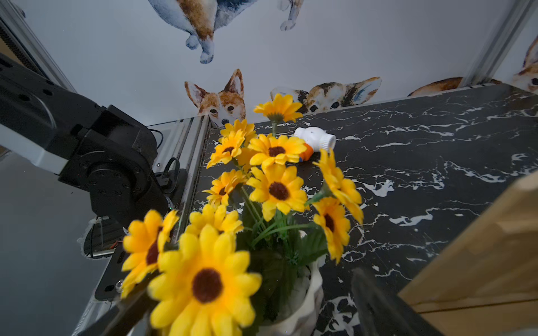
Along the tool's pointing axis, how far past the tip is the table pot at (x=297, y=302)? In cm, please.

Approximately 1.6 centimeters

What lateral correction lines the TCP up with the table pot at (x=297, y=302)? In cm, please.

Right: 2.4 centimeters

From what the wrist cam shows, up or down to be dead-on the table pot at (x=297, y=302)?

Down

